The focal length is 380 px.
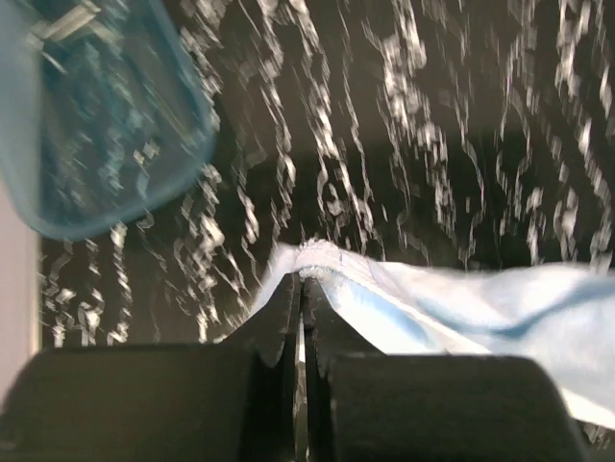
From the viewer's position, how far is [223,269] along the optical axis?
1.559 ft

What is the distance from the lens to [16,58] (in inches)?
20.05

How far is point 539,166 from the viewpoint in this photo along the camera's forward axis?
464 mm

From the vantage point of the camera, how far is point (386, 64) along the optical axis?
19.46 inches

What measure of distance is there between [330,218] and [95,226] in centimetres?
27.9

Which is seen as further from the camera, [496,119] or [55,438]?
[496,119]

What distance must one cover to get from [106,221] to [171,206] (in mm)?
81

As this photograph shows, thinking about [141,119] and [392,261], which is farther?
[141,119]

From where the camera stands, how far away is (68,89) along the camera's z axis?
0.52 m

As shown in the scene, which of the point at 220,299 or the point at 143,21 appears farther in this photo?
the point at 143,21

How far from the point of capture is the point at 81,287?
485mm

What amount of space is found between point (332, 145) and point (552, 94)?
28.9cm

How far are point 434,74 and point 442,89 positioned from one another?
0.02m

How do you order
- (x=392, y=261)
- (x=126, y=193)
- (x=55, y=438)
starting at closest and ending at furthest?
(x=55, y=438), (x=392, y=261), (x=126, y=193)

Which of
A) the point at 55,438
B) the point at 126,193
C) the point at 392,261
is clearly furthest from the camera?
the point at 126,193

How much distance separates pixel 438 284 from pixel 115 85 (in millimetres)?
507

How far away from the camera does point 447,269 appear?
0.46m

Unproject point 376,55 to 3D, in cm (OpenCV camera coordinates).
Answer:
(9.0, -23.9, 49.7)

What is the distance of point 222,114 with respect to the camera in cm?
50.1

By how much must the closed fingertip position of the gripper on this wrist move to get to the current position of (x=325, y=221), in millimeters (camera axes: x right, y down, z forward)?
(23, -35, 325)

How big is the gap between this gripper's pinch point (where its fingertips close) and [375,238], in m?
0.33

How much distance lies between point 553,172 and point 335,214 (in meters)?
0.28

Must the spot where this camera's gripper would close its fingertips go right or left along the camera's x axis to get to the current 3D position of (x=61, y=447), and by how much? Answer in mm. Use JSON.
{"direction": "left", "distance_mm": 17}

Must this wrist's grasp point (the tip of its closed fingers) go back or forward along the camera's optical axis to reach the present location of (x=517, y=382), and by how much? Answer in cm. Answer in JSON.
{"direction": "back", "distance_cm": 11.7}

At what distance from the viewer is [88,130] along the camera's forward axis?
1.679 ft

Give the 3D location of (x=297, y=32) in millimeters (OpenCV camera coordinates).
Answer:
(-16, -276, 509)

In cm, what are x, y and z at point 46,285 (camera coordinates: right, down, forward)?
(-34.6, 6.7, 48.8)
